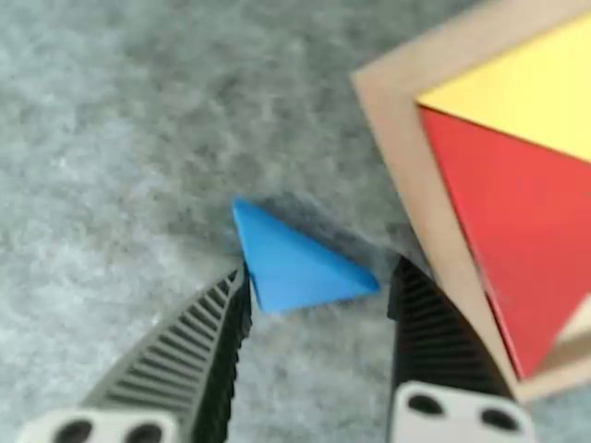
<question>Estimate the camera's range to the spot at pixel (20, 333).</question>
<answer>12.8cm</answer>
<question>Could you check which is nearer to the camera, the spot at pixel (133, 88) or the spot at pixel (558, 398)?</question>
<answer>the spot at pixel (133, 88)</answer>
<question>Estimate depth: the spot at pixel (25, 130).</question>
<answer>10.0cm</answer>
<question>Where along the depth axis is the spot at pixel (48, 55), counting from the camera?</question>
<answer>9.3cm</answer>
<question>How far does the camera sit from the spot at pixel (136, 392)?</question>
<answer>7.9cm</answer>
